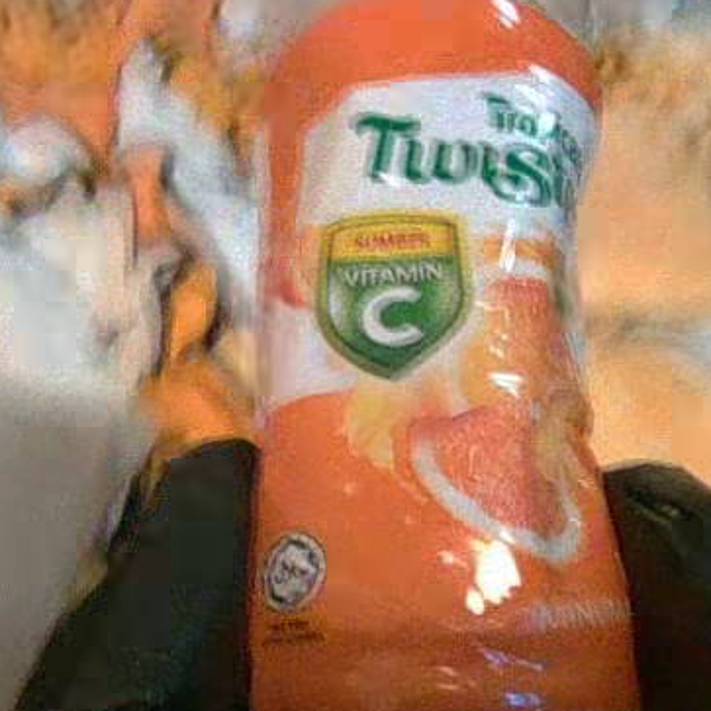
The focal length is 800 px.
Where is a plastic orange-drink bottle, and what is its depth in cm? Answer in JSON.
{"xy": [439, 604], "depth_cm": 7.1}
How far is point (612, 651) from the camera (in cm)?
7.5
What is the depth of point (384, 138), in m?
0.09
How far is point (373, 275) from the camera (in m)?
0.09
